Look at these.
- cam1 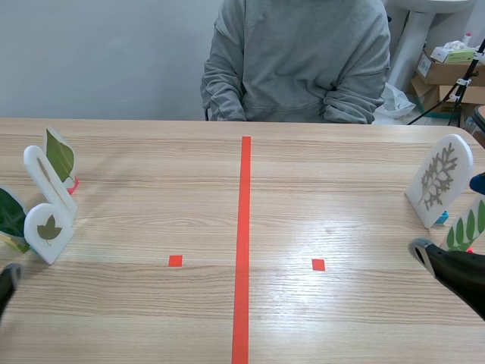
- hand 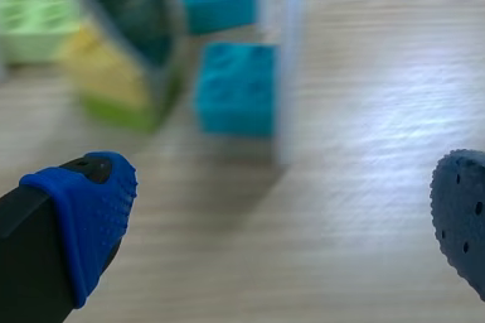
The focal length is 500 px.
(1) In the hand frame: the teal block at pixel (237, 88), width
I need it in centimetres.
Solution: Roughly 3.1 cm.
